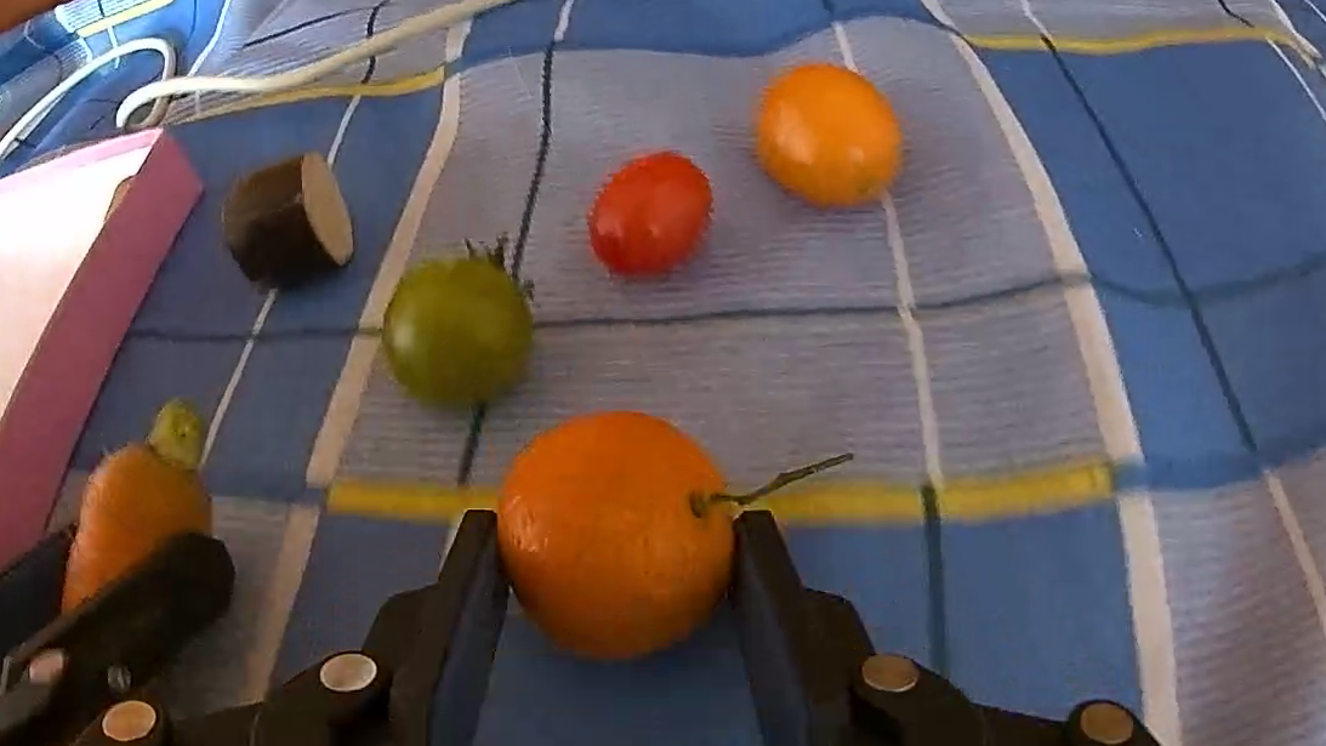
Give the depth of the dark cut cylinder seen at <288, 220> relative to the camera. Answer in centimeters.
~18.2 centimeters

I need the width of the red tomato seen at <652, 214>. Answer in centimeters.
~2.9 centimeters

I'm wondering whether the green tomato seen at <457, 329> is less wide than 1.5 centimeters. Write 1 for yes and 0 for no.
0

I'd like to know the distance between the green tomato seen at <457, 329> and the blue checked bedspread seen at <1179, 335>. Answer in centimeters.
~16.0 centimeters

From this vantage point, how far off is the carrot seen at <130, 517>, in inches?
~4.8 inches

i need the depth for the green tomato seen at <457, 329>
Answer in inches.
~5.8 inches

